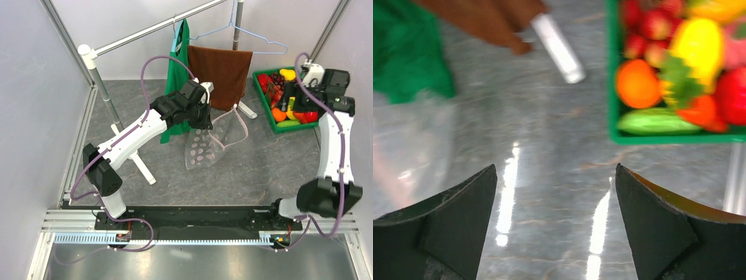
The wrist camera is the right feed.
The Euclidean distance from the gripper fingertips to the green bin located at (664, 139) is 24 cm.
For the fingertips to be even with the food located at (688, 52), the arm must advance 19 cm.
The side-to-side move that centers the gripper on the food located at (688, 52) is 17 cm to the right.
